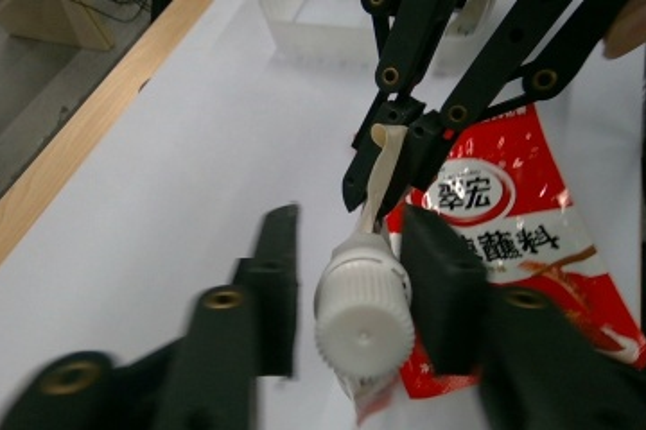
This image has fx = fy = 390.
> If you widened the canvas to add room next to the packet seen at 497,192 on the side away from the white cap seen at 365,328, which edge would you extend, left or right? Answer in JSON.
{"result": "right"}
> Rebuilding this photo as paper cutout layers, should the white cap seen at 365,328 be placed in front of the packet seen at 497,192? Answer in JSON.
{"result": "yes"}
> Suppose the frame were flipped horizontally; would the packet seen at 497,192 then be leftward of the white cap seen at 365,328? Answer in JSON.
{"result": "yes"}
